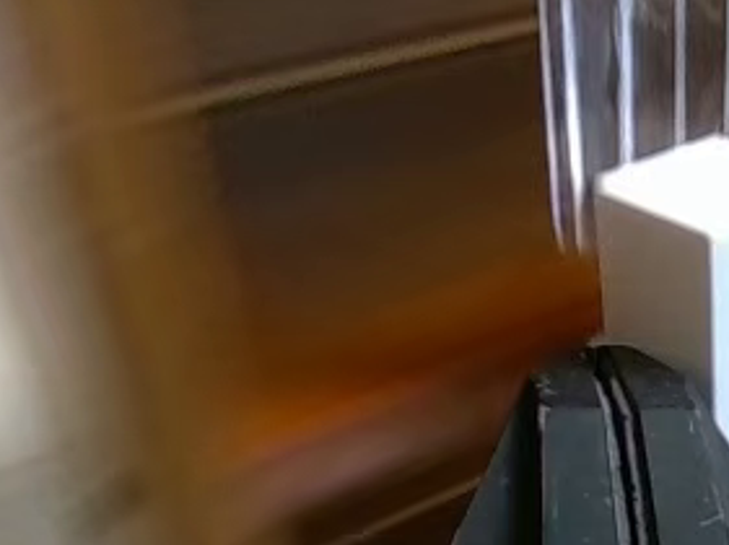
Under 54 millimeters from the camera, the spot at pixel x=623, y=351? No
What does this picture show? A close-up from a gripper camera shows a dark gripper tip beside a white boxy object and a clear ribbed item, with a blurred brown and orange background.
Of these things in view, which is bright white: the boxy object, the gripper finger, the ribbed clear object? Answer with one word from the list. Boxy
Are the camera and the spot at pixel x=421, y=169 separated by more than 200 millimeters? No
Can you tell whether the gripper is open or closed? It's hard to tell, because the gripper is only partly in view.
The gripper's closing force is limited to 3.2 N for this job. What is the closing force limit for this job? 3.2 N
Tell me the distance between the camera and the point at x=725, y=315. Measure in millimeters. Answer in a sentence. Relative to the camera, the point at x=725, y=315 sits at a depth of 92 millimeters.
